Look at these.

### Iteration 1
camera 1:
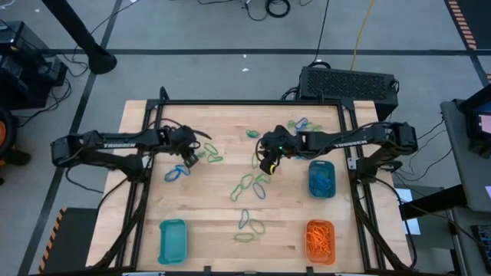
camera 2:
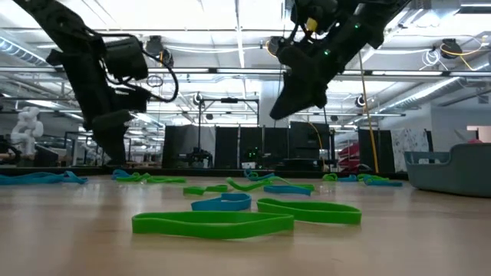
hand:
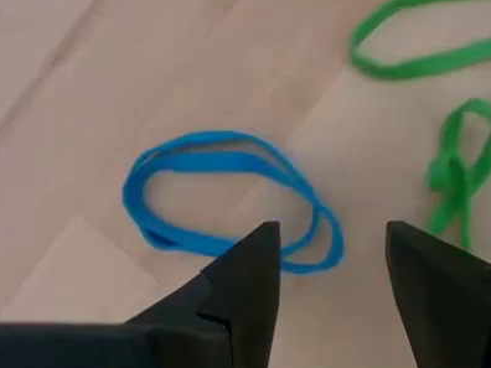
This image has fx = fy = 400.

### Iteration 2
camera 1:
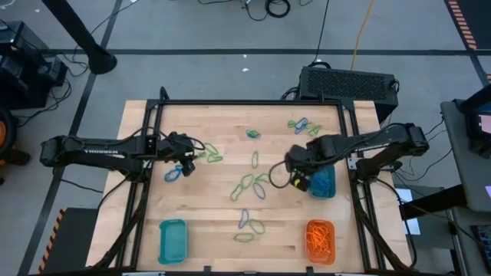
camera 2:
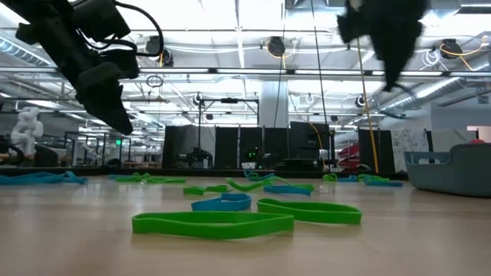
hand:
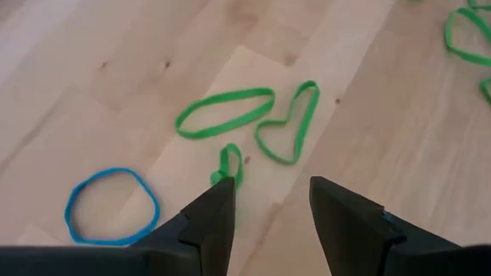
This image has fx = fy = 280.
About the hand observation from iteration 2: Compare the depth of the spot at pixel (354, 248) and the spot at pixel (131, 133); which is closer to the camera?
spot at pixel (354, 248)
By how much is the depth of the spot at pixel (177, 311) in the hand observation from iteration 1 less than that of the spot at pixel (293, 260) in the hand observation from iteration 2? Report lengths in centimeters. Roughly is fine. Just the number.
11
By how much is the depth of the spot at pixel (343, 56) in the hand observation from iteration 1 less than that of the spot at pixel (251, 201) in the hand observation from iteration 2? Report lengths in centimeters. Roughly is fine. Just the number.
5
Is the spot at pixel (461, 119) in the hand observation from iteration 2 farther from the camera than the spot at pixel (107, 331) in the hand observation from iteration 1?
Yes
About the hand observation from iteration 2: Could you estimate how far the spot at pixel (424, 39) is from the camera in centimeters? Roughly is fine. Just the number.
23
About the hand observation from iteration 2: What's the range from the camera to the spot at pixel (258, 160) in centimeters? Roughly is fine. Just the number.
20
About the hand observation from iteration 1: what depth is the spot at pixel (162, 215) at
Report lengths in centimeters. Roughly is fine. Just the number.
15
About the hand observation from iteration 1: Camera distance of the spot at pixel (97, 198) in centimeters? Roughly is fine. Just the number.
16
